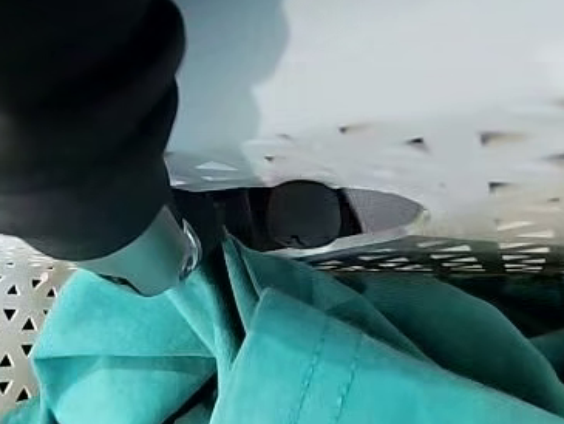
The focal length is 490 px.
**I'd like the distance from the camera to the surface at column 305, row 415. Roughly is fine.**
Roughly 0.09 m.

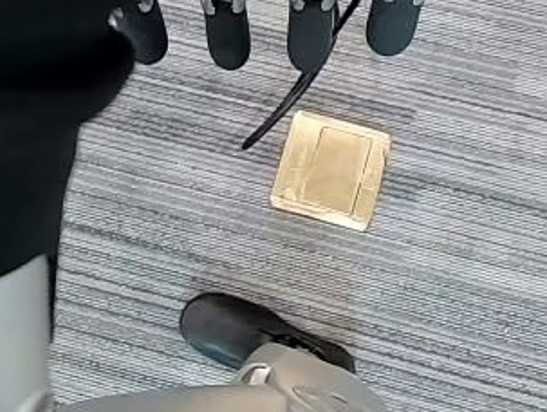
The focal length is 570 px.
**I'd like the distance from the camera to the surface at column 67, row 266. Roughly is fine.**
Roughly 0.59 m.

